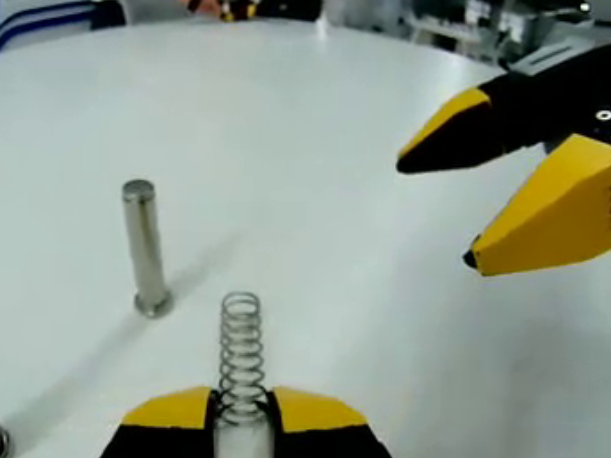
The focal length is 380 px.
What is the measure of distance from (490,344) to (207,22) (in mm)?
1250

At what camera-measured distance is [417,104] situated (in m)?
0.482

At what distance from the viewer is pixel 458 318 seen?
0.561 feet

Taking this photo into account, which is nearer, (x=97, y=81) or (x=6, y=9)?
(x=97, y=81)

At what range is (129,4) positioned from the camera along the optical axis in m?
1.021

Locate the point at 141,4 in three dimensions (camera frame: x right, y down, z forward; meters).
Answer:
(-0.544, -0.793, 1.062)

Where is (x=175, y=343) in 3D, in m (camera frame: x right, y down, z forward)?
(-0.049, 0.045, 0.137)

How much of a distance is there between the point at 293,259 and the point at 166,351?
80mm

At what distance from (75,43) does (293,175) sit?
793 mm

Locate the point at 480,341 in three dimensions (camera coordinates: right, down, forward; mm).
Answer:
(84, 52, 160)

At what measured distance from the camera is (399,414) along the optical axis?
0.415ft

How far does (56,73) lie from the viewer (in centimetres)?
45.4

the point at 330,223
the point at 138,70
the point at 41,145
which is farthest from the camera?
the point at 138,70

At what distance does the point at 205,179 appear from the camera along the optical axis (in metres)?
0.241

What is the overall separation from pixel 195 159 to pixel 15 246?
142mm

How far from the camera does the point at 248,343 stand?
5.32 inches

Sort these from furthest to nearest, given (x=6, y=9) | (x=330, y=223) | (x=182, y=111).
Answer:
(x=6, y=9), (x=182, y=111), (x=330, y=223)

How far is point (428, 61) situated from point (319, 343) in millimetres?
952

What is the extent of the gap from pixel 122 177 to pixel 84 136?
0.091 m

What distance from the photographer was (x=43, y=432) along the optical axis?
0.091m

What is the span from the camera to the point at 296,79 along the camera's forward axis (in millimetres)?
501

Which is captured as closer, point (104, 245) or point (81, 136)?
point (104, 245)

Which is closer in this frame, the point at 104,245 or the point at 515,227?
the point at 515,227
